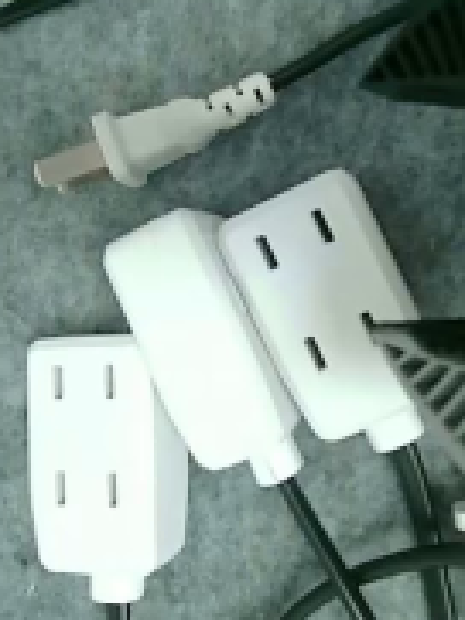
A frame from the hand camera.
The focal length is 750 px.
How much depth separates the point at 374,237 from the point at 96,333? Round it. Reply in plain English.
1in behind.
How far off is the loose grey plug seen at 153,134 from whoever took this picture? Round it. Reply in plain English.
About 5in from the camera.
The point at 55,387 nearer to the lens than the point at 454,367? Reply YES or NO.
NO
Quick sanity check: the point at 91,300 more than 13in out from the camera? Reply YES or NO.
NO
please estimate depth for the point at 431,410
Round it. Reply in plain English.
Roughly 4in from the viewpoint.
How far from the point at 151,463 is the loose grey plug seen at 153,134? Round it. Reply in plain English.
2in
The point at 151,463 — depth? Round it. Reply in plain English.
Estimated at 5in.
